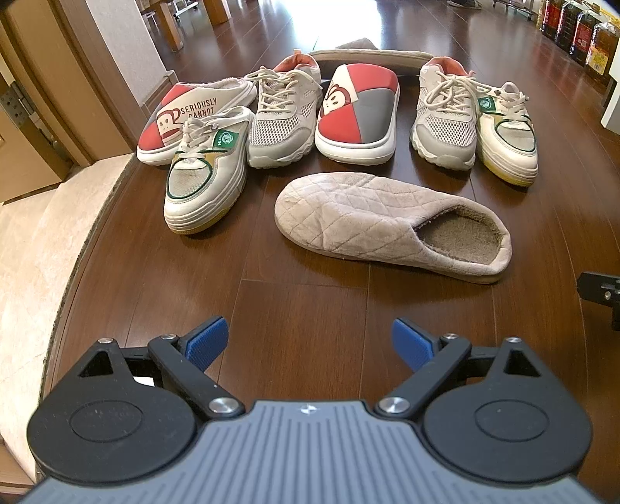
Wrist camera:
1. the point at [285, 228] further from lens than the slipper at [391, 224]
Yes.
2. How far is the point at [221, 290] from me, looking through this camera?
32.2 cm.
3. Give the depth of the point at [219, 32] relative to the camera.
88.4 cm.
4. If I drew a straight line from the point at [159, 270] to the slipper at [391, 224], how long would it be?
29.7 cm.
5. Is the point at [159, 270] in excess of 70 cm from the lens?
No.
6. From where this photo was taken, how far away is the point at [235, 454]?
4.5 cm.
